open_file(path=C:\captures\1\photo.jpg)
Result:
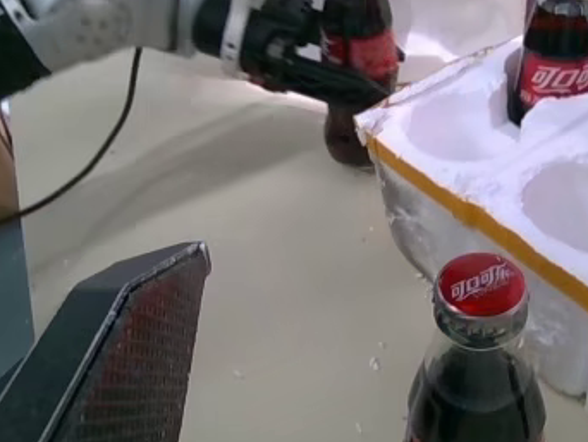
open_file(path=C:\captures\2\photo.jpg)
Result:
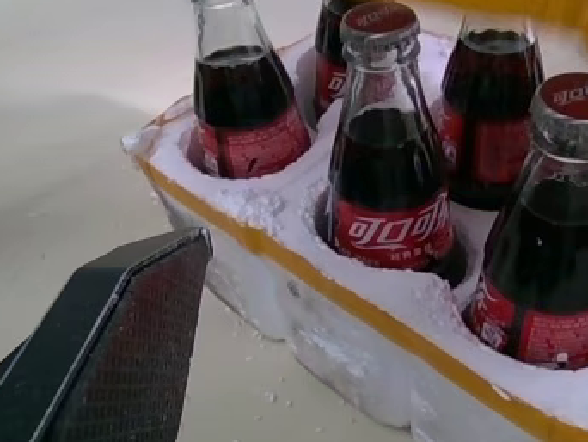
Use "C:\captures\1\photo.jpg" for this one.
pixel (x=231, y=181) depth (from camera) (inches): 20.4
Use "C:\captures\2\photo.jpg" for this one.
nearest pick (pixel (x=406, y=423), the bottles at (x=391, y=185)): bottles at (x=391, y=185)
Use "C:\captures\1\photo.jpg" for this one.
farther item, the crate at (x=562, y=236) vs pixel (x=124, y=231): pixel (x=124, y=231)
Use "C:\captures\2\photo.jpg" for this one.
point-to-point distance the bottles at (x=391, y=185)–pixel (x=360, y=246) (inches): 1.2
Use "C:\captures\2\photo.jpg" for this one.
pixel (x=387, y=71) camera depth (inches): 9.3
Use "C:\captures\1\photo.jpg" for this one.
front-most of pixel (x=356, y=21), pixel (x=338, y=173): pixel (x=356, y=21)
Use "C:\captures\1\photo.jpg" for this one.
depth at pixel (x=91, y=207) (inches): 20.4
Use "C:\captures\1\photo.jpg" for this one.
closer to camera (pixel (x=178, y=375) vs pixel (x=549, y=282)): pixel (x=178, y=375)
